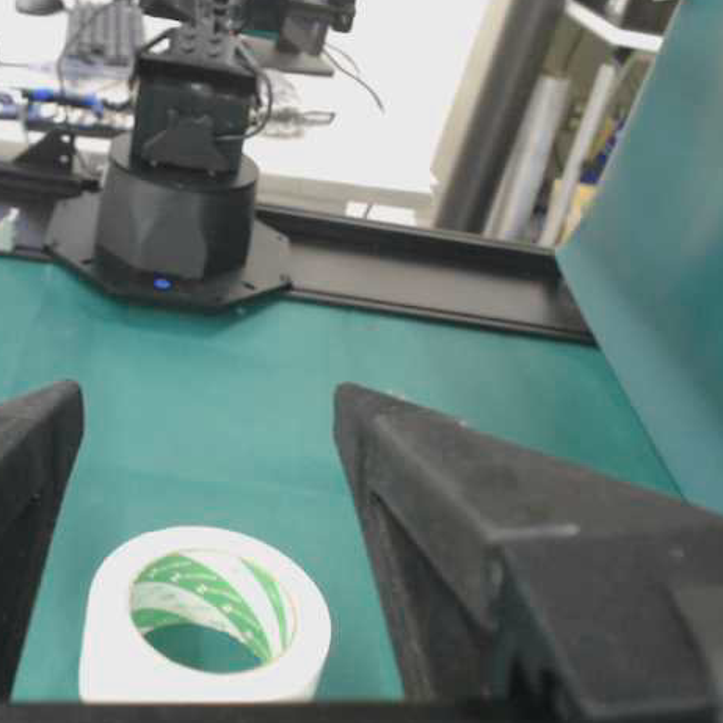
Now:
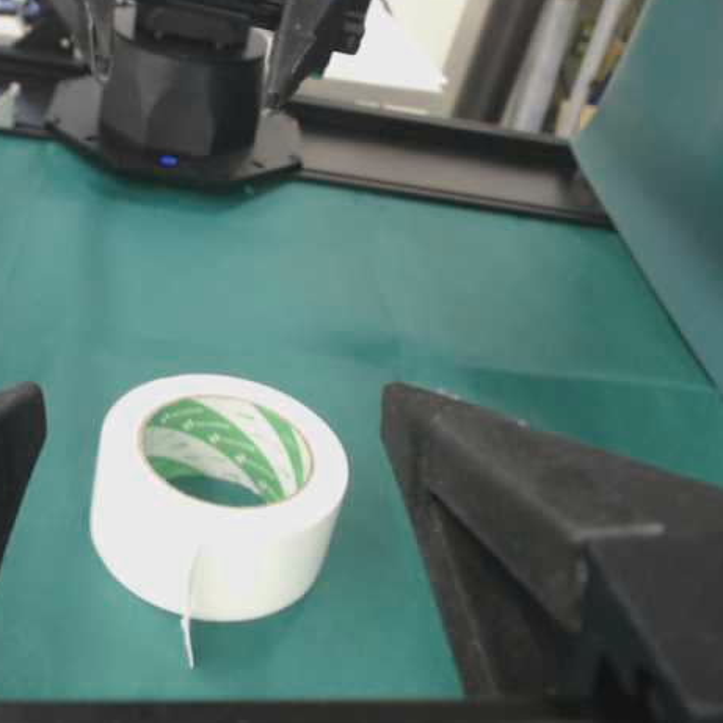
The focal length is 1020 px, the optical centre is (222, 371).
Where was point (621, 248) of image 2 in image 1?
[604, 367]
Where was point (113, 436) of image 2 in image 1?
[102, 599]
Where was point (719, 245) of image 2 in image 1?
[697, 372]
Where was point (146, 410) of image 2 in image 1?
[134, 570]
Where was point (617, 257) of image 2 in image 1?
[600, 375]
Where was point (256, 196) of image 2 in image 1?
[246, 317]
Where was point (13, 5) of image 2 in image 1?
[15, 109]
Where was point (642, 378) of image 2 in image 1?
hidden
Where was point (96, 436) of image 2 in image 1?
[87, 583]
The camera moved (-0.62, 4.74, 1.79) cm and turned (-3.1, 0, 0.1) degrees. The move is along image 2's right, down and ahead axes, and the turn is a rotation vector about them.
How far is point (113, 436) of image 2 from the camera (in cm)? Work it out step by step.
In image 1: (102, 599)
Lens distortion: small
With the camera's turn undone = (102, 599) rotated by (3.1, 0, -0.1) degrees = (104, 542)
Parallax in y = 542 - 436 = 106 px
Pixels from centre = 542 - 371 = 171 px
Depth = (focal length × move down - pixels from centre × move ahead) / parallax = (1020 × 4.74 - 171 × 1.79) / 106 = (4834.8 - 306.09) / 106 = 4528.71 / 106 = 42.7 cm
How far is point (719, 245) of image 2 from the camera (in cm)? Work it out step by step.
In image 1: (697, 372)
Lens distortion: small
With the camera's turn undone = (697, 372) rotated by (3.1, 0, -0.1) degrees = (698, 316)
Parallax in y = 316 - 245 = 71 px
Pixels from centre = 316 - 371 = -55 px
Depth = (focal length × move down - pixels from centre × move ahead) / parallax = (1020 × 4.74 - (-55) × 1.79) / 71 = (4834.8 - (-98.45)) / 71 = 4933.25 / 71 = 69.5 cm
